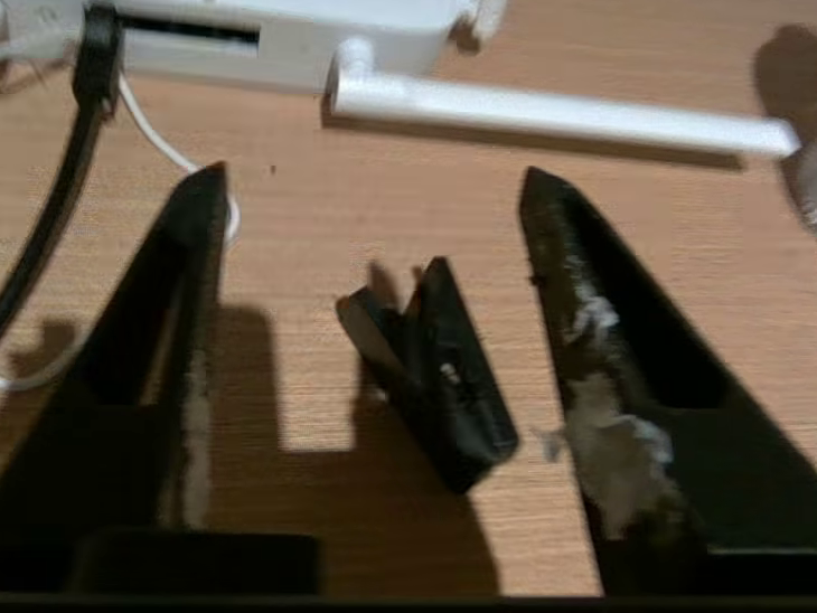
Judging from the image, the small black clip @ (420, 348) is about 0.044 m long.
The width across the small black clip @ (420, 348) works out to 0.027 m.
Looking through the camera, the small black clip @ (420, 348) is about 0.183 m away.
